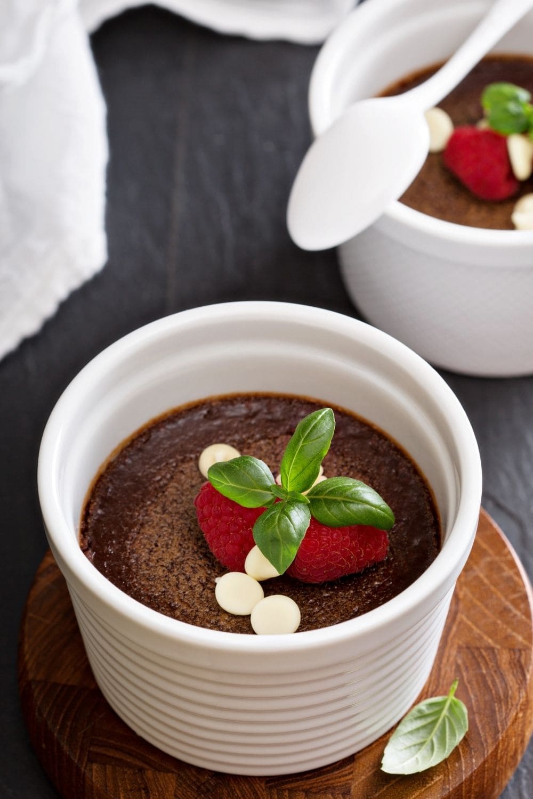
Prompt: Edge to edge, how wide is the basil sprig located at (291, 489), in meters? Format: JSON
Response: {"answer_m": 0.034}

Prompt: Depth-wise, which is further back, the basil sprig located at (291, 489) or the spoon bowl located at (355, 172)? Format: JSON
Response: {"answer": "spoon bowl"}

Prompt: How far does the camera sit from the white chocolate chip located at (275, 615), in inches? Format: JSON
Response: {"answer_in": 12.0}

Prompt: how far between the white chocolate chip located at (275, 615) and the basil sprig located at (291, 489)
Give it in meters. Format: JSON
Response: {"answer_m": 0.024}

